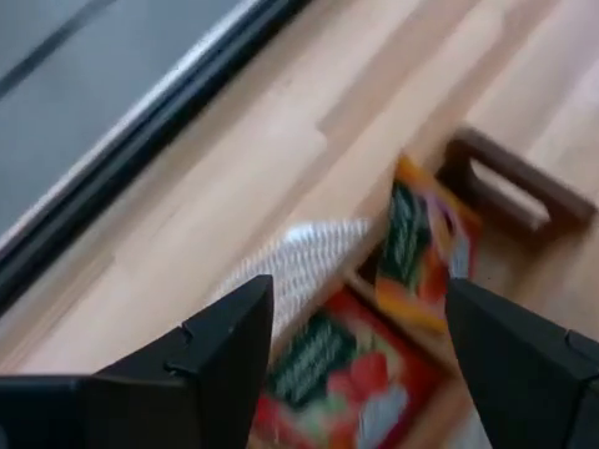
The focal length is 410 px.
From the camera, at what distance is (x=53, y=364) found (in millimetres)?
245

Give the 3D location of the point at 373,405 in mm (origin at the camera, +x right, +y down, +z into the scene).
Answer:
(33, 80, 175)

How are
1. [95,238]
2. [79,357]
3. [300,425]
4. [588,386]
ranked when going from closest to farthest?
[588,386] → [300,425] → [79,357] → [95,238]

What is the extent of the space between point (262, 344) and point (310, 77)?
22.6 cm

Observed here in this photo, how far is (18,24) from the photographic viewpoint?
162.7 centimetres

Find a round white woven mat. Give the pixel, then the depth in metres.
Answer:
(297, 261), 0.234 metres

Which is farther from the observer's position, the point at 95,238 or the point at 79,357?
the point at 95,238

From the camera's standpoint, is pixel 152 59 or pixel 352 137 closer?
pixel 352 137

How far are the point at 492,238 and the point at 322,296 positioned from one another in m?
0.111

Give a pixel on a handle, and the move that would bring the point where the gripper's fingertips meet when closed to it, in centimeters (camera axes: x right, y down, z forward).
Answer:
[516, 187], offset (7.2, -3.5, 5.5)

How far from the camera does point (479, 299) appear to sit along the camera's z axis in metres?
0.088

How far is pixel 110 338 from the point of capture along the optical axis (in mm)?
244

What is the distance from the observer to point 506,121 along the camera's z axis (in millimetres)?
245

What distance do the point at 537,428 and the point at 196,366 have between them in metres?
0.058

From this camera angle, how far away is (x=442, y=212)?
0.572ft

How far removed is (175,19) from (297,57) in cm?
145.1

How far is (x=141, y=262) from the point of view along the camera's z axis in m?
0.256

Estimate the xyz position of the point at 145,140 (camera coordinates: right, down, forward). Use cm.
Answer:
(-9.9, -5.4, 26.8)

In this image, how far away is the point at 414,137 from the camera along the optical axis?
252 mm
